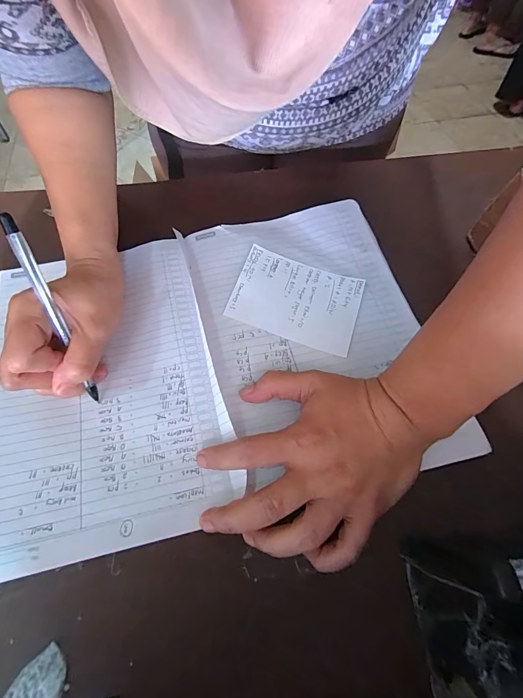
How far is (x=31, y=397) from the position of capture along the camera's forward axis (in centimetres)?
24.4

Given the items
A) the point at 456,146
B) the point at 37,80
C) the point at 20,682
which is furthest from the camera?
the point at 456,146

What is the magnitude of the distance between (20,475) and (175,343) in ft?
0.456

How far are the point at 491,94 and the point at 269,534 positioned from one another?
241.2cm

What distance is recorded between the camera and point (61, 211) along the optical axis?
259 millimetres

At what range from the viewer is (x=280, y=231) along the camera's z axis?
1.076 ft

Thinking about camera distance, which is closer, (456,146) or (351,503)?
(351,503)

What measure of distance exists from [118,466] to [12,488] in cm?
6.7

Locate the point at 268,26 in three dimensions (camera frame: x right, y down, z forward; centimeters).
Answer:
(0.2, -13.4, 13.3)

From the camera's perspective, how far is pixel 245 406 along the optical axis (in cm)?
25.5

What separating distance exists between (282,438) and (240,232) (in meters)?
0.199

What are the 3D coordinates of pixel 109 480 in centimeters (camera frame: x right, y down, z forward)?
(-10.5, 8.9, 22.7)

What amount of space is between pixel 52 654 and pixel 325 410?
20.5cm

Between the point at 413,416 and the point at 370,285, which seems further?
the point at 370,285

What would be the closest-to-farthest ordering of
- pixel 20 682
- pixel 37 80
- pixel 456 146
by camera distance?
pixel 20 682 < pixel 37 80 < pixel 456 146

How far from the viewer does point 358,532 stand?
0.688ft

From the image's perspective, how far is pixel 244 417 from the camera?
251mm

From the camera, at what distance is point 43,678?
0.179 m

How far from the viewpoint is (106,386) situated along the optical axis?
25.6 centimetres

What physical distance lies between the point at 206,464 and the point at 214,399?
0.151ft

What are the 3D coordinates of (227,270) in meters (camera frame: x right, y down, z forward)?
(-0.033, -0.071, 0.300)

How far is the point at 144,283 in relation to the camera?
0.292 meters
